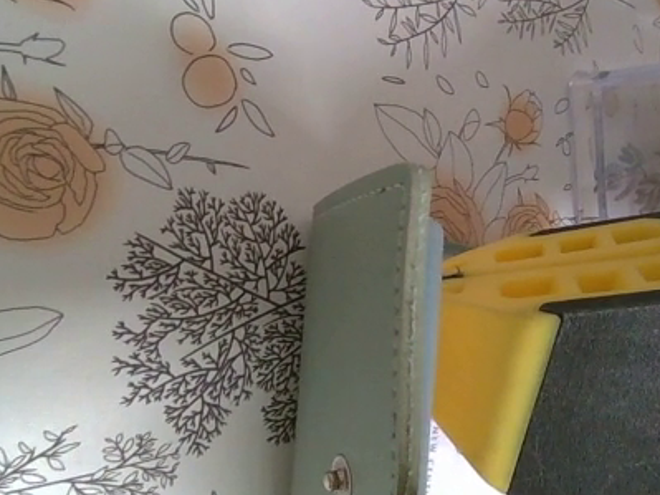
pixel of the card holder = (359, 353)
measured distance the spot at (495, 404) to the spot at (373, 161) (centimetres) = 8.6
